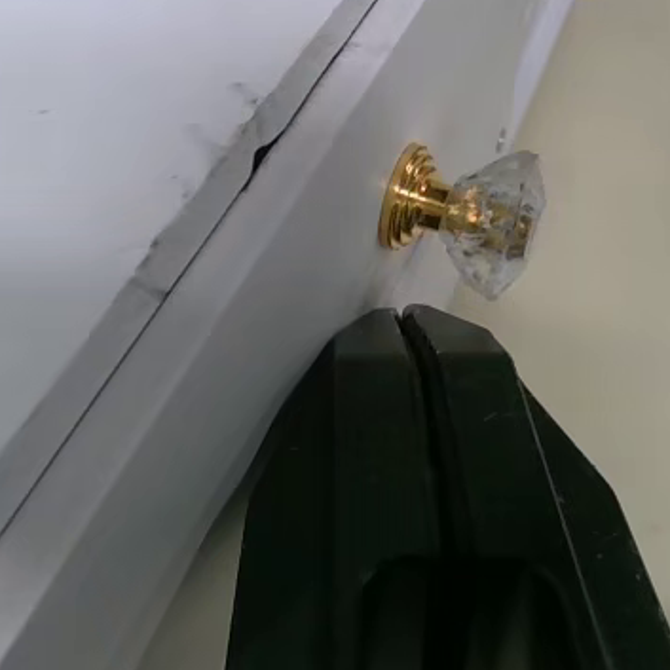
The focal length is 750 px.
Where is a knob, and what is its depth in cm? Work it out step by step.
Position in the image: (486, 217)
Edge pixels: (388, 186), (535, 234)
Size in the image = sqrt((535 - 388)^2 + (234 - 186)^2) = 155 px
Actual size: about 1.9 cm
Distance from the camera = focal length * actual size / size in the image = 750 * 1.9 / 155 = 9.2 cm
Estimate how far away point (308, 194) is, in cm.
6.9
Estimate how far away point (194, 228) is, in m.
0.063
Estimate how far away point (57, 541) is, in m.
0.057
